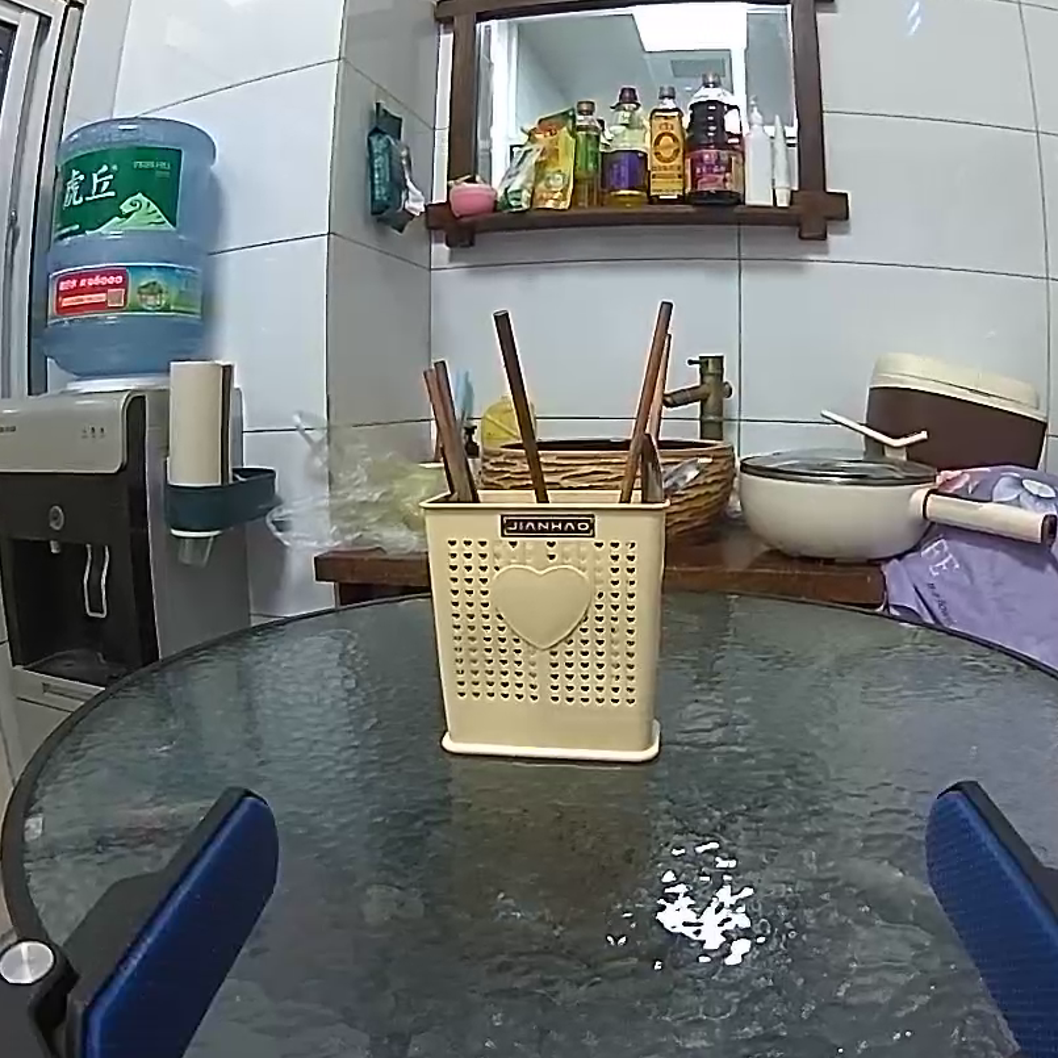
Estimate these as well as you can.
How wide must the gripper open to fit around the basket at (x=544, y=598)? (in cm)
I'd estimate 13.2 cm.
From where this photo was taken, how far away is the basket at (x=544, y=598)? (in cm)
It's about 46.4 cm away.
